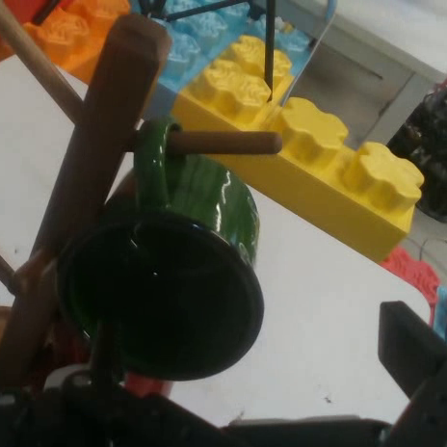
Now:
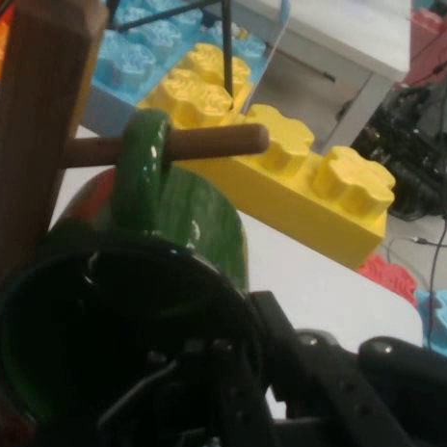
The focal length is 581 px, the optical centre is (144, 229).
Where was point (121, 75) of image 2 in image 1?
[166, 63]
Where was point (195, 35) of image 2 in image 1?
[240, 27]
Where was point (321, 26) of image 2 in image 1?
[366, 24]
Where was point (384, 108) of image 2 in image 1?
[428, 108]
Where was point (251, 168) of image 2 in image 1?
[284, 157]
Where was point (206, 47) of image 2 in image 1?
[250, 40]
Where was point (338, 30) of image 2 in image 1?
[383, 28]
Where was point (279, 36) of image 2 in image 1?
[324, 32]
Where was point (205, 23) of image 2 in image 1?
[252, 16]
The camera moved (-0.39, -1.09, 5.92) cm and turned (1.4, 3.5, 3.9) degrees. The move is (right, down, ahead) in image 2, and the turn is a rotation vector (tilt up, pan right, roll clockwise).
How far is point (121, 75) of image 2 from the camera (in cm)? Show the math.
Match in image 1: (166, 63)
Lens distortion: small
With the camera's turn undone = (166, 63) rotated by (-1.4, -3.5, -3.9) degrees = (120, 78)
Parallax in y = 78 - 75 = 3 px, too small to triangulate
Depth by eye ≈ 86.9 cm
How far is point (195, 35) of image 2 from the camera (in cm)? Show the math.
Match in image 1: (240, 27)
Lens distortion: small
With the camera's turn undone = (240, 27) rotated by (-1.4, -3.5, -3.9) degrees = (190, 39)
Parallax in x = 190 - 195 = -5 px, too small to triangulate
Depth by eye ≈ 109.5 cm
